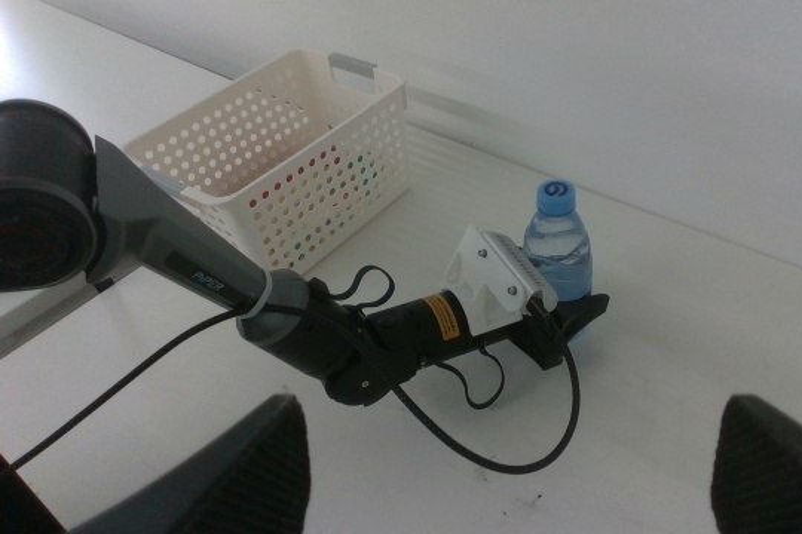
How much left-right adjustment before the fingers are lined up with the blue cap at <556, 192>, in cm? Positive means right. +5.5
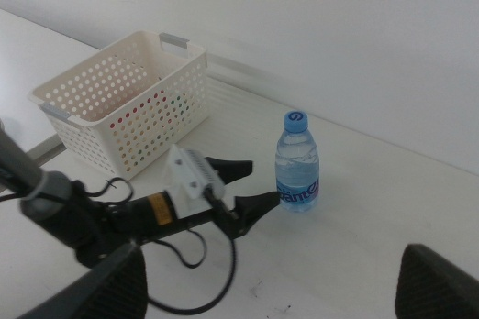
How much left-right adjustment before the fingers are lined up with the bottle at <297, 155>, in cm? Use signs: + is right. +5.6
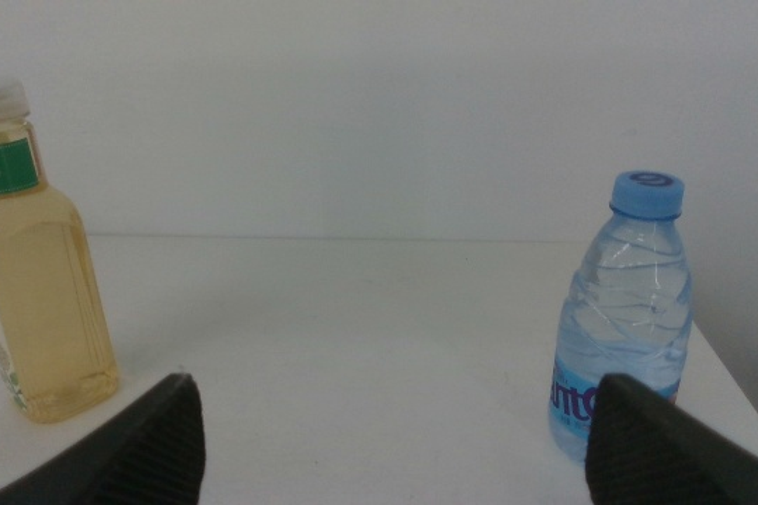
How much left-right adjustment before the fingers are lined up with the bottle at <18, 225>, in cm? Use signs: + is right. -19.2
